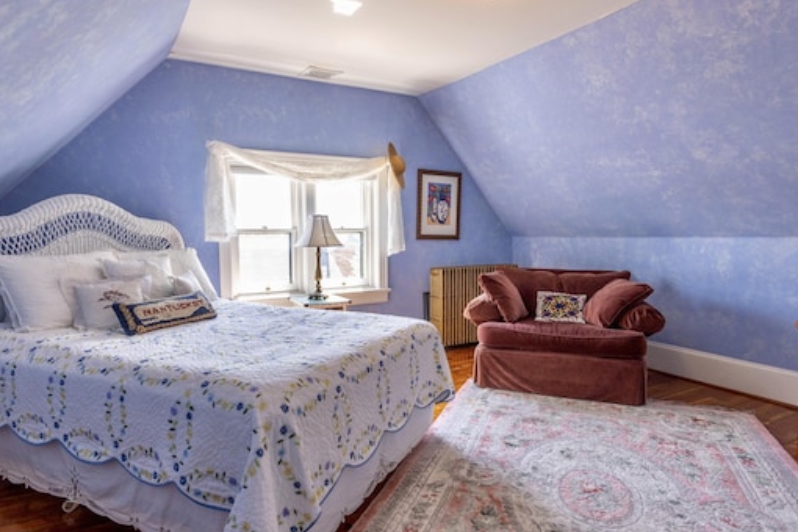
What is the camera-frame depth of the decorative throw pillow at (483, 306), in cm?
386.1
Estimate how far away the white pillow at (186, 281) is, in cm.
302.1
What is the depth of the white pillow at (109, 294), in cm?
259.4
